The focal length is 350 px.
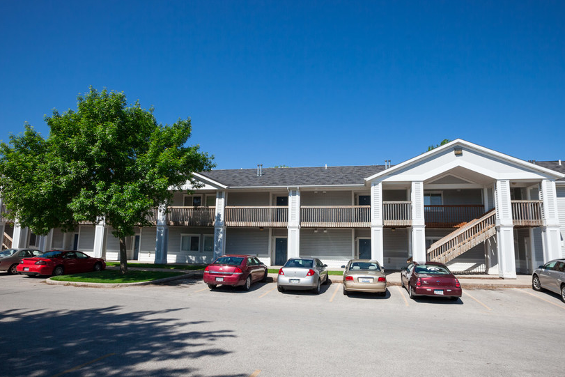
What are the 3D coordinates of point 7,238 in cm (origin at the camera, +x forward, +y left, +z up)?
(2916, 2208, -406)

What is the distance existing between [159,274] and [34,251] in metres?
9.25

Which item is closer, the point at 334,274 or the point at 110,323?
the point at 110,323

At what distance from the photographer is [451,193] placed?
24286 mm

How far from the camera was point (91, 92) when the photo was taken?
19571mm

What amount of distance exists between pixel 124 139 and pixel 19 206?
640cm

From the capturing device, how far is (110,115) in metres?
18.8

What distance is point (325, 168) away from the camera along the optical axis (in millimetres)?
28704

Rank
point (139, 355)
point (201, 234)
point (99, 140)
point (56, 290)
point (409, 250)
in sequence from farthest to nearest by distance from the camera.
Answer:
point (201, 234)
point (409, 250)
point (99, 140)
point (56, 290)
point (139, 355)

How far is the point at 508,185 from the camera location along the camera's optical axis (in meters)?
19.8

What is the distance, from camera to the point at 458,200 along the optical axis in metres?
24.1

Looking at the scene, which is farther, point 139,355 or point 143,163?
point 143,163

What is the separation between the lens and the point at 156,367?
5865mm

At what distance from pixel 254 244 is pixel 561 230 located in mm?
20093

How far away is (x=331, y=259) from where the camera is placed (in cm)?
2467

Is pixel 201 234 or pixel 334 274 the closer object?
pixel 334 274

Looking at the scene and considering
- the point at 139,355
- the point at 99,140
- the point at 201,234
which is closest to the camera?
the point at 139,355

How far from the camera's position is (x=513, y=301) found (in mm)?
13345

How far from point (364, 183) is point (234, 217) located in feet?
30.6

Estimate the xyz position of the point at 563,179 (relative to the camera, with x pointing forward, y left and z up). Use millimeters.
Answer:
(21000, -17381, 547)

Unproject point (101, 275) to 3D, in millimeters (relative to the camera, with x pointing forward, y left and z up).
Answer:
(19001, 9560, -4632)

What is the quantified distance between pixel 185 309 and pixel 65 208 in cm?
1104

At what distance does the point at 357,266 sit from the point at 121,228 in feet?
38.8
